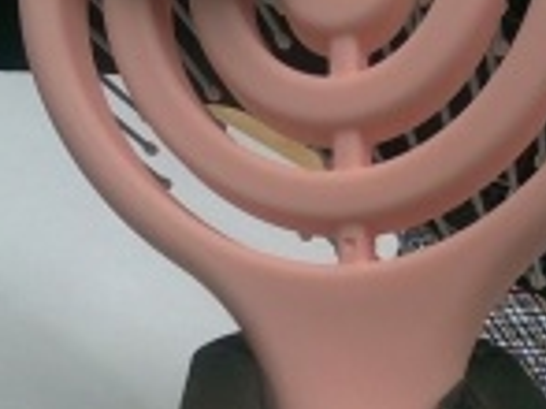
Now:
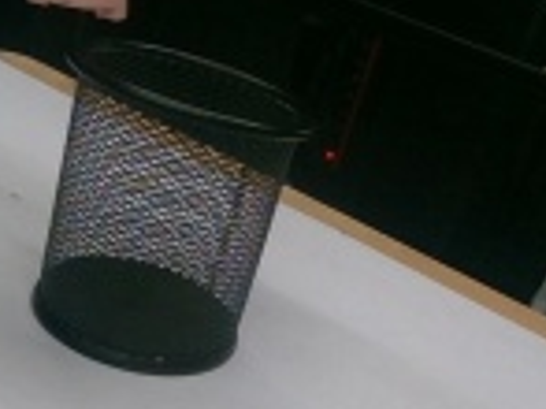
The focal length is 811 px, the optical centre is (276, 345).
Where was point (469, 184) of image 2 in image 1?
out of view
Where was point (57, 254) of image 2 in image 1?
hidden
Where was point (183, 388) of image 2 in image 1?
out of view
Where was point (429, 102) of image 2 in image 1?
out of view
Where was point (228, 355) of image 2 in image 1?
out of view
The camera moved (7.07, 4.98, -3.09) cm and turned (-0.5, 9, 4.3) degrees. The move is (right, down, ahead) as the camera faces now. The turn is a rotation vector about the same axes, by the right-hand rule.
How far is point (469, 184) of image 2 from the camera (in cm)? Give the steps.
Match in image 1: out of view, so can't triangulate
Estimated depth ≈ 182.5 cm
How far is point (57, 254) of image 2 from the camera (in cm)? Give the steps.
Match in image 1: hidden, so can't triangulate
Estimated depth ≈ 29.5 cm
